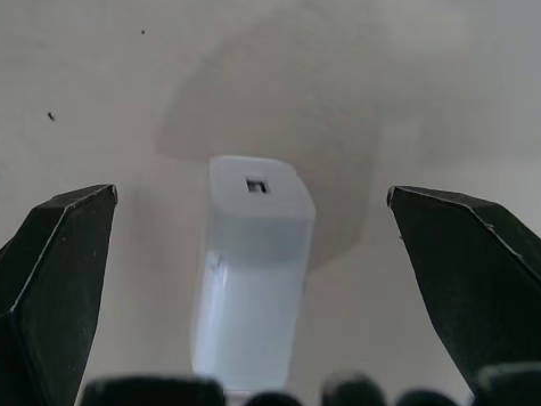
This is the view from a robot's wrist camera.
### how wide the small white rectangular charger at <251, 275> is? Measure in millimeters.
Maybe 22 mm.

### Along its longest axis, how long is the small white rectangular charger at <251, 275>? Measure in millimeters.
Approximately 58 mm.

